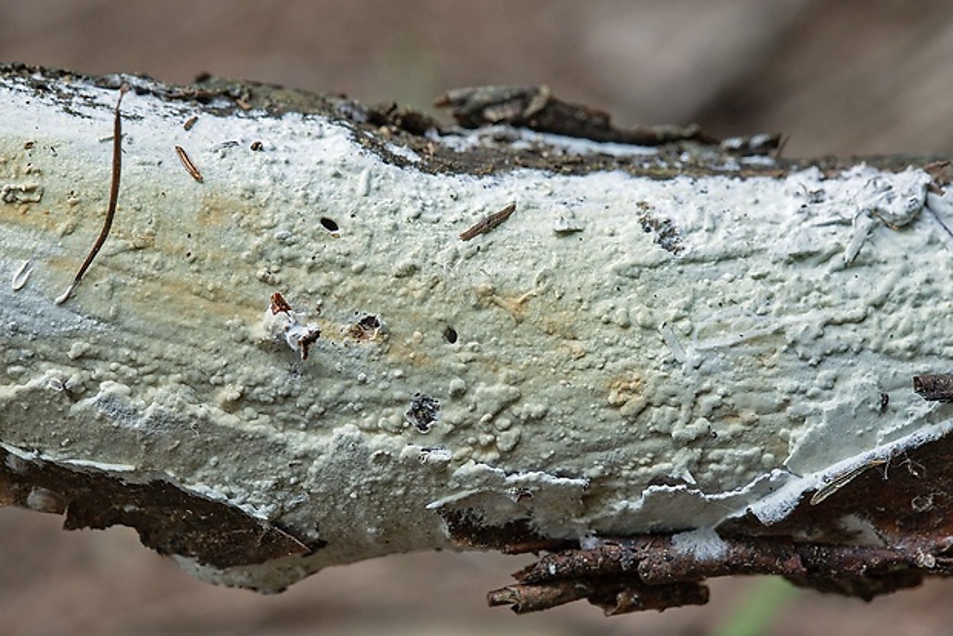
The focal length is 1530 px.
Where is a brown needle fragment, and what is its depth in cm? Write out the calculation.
Pixel: (111, 197)
Edges: (65, 301), (128, 85)
Apparent span = sqrt((128 - 65)^2 + (301 - 85)^2) = 225 px
Physical span ≈ 1.5 cm
Depth = focal length * physical span / apparent span = 1530 * 1.5 / 225 = 10.2 cm
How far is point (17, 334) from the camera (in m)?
0.10
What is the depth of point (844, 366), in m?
0.10
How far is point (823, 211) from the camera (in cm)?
10.9
